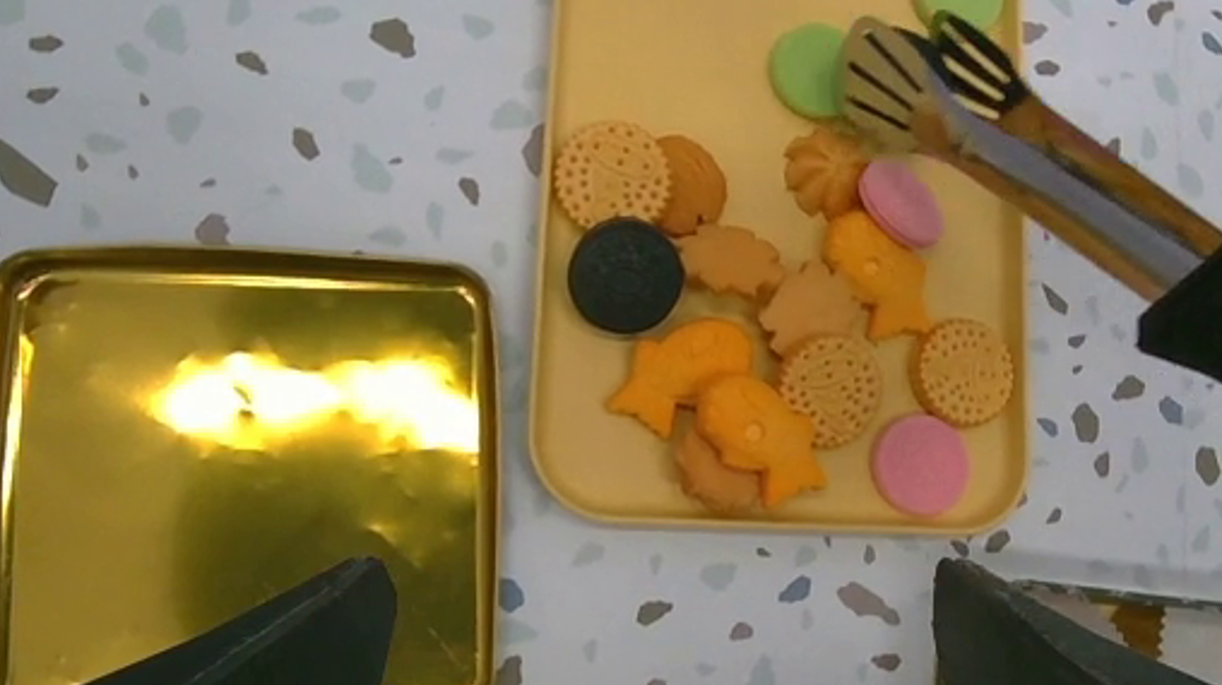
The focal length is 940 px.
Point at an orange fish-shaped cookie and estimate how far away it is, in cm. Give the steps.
Location: (672, 366)
Edge pixels: (626, 411), (734, 323)
Apparent size = √((734 - 626)² + (411 - 323)²) = 139 px
True size ≈ 5.6 cm
Depth = focal length × true size / apparent size = 940 × 5.6 / 139 = 37.9 cm
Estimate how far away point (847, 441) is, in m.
0.399
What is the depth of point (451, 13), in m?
0.390
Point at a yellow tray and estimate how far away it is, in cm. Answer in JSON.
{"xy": [205, 426], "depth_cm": 34.7}
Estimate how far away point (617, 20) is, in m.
0.407
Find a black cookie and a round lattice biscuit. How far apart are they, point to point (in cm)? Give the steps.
Black cookie: at (624, 270), depth ≈ 37.1 cm
Round lattice biscuit: at (831, 376), depth ≈ 39.1 cm
Offset in the image plane ≈ 9.4 cm
Depth offset = 39.1 - 37.1 = 2.0 cm
Straight-line distance = √(offset in the image plane² + depth offset²) = √(9.4² + 2.0²) = 9.6 cm
